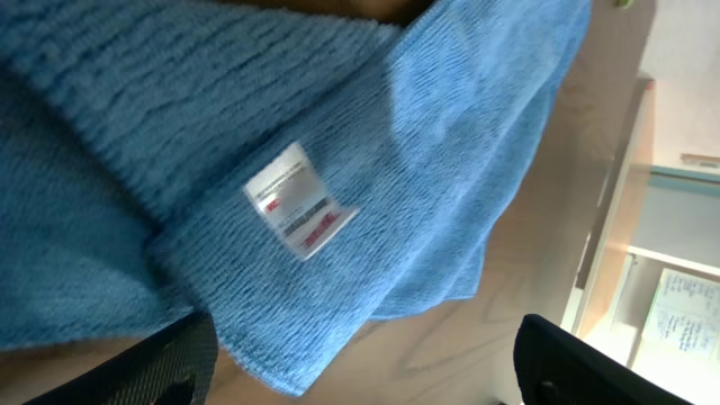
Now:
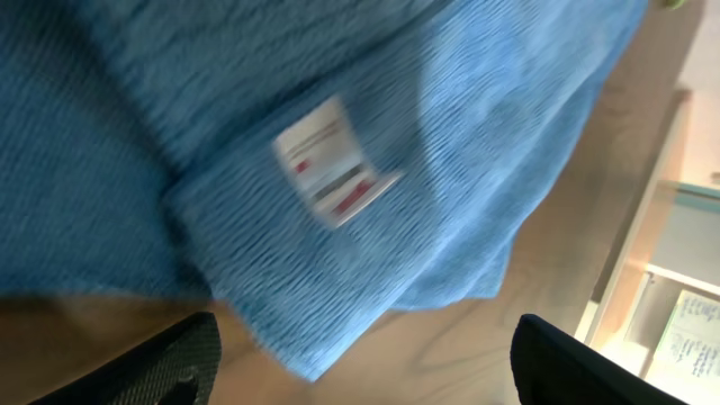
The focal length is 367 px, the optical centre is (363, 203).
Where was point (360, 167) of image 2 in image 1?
[325, 200]
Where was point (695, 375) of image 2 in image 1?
[683, 349]
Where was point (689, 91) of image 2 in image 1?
[651, 80]
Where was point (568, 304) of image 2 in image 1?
[552, 294]
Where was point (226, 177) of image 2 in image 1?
[202, 225]
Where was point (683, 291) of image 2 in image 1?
[665, 270]
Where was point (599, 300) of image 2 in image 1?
[583, 286]
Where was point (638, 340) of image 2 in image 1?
[626, 320]
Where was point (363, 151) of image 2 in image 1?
[327, 185]
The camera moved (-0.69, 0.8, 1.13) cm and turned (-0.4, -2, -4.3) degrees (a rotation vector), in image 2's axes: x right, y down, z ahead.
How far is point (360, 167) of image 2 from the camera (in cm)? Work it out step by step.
Match in image 1: (325, 200)
Lens distortion: small
Without the rotation = (325, 200) rotated by (0.4, 2, 4.3) degrees = (338, 195)
Disparity in y = 195 - 167 = 28 px
Pixels from centre = 195 - 203 = -8 px
Depth = (focal length * move down - pixels from centre * move ahead) / disparity = (367 * 0.8 - (-8) * 1.13) / 28 = (293.6 - (-9.04)) / 28 = 302.64 / 28 = 10.8 cm
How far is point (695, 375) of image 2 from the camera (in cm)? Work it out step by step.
Match in image 1: (683, 349)
Lens distortion: small
Without the rotation = (683, 349) rotated by (0.4, 2, 4.3) degrees = (693, 375)
Disparity in x = 693 - 695 = -2 px, too small to triangulate
Depth by eye ≈ 239.3 cm
